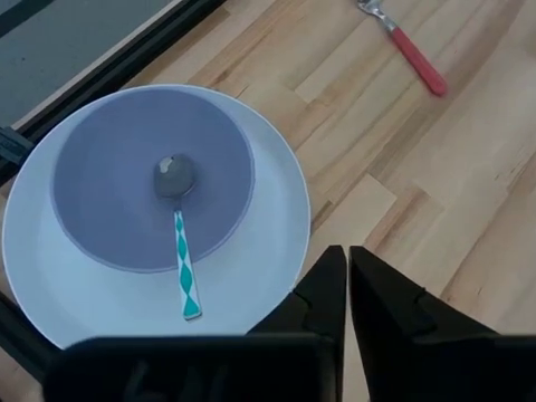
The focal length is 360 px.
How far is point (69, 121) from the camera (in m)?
0.328
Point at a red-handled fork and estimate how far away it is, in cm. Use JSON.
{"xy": [432, 78], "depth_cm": 42.0}
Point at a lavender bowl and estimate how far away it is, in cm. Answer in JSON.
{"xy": [152, 122], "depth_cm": 30.8}
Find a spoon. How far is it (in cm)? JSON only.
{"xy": [174, 176], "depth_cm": 32.4}
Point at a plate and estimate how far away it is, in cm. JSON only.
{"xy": [85, 300], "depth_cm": 30.5}
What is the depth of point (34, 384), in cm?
29.8
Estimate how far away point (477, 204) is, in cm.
39.2
